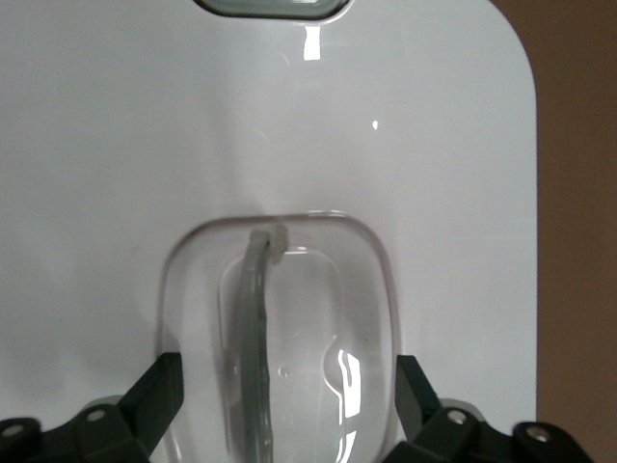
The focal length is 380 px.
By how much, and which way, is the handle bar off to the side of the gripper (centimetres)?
1.3 left

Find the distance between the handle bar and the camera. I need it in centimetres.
15.4

